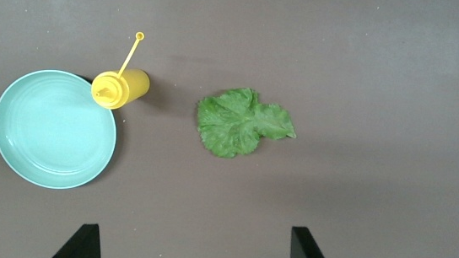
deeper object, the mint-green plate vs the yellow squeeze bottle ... The mint-green plate
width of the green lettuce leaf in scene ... 15 cm
